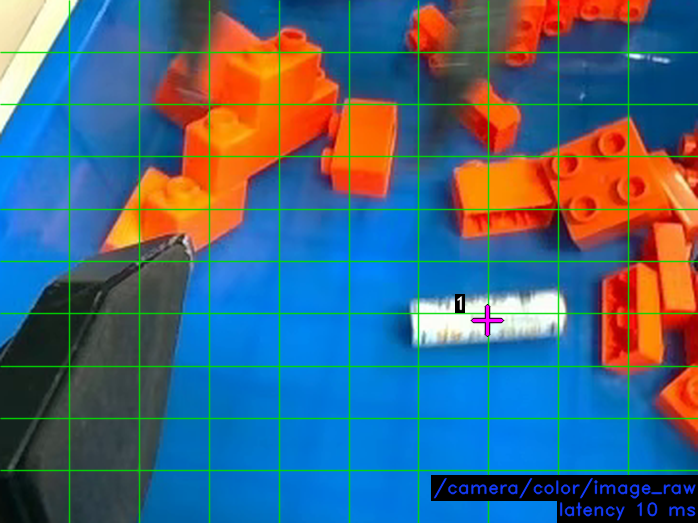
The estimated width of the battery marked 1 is 1.3 cm.
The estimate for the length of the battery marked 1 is 4.4 cm.
